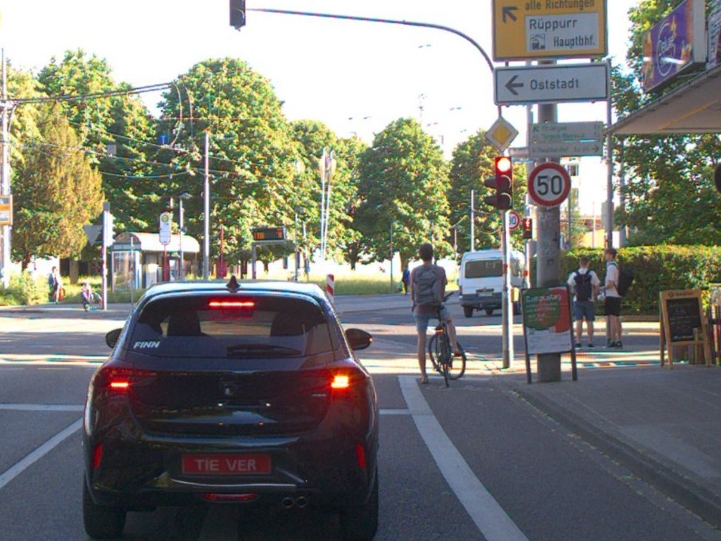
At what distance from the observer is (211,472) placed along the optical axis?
268 inches

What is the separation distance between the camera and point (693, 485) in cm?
885

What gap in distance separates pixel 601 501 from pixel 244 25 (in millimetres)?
13335

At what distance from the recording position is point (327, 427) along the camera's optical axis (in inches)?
276

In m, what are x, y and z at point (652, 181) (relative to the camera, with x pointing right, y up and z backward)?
(9.46, 2.76, -42.40)

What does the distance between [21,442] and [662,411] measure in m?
6.20

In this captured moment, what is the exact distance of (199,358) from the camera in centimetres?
692

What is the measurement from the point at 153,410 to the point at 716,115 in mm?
11924

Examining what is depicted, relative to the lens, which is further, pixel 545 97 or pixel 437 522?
pixel 545 97

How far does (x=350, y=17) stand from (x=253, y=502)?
14882 millimetres

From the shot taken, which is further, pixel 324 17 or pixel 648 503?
pixel 324 17

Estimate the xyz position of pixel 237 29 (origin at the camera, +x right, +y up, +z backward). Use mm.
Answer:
(-1981, 3676, -20536)

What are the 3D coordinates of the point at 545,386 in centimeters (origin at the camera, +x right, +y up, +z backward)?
(239, -144, -1692)

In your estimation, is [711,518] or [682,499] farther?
[682,499]

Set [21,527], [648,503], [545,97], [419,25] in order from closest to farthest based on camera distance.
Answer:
[21,527] → [648,503] → [545,97] → [419,25]

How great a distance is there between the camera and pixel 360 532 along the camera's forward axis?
7.32 meters

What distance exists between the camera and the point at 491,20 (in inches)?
695

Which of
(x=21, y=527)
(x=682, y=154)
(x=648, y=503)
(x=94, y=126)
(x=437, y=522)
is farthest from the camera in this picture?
(x=94, y=126)

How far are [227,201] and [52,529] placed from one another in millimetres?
69164

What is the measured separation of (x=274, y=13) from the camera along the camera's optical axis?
20.9 m

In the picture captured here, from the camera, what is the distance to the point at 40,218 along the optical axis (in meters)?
61.3

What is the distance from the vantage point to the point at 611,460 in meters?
10.7

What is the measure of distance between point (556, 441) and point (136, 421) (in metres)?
5.68
